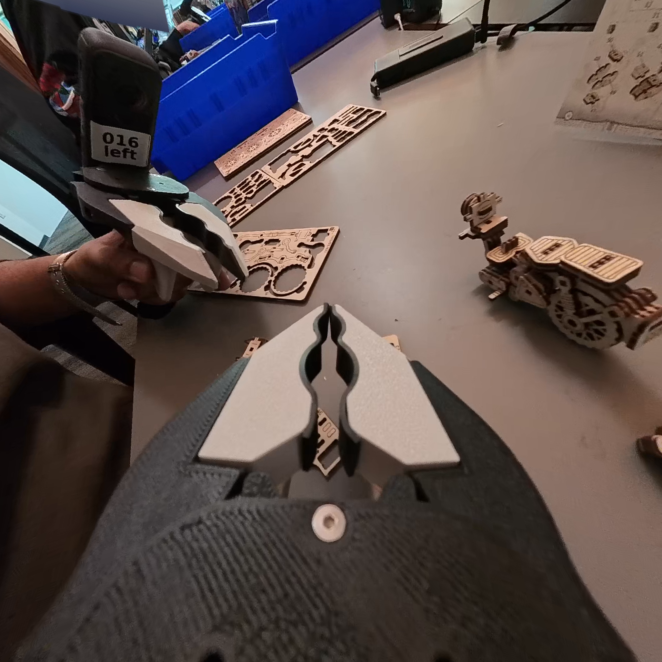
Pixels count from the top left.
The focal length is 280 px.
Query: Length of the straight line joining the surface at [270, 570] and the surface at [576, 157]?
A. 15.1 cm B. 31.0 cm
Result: B.
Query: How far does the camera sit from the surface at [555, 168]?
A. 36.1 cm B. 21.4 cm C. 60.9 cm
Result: B.
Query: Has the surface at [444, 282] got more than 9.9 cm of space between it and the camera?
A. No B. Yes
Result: B.
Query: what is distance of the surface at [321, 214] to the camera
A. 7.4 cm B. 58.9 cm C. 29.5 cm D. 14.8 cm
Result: C.
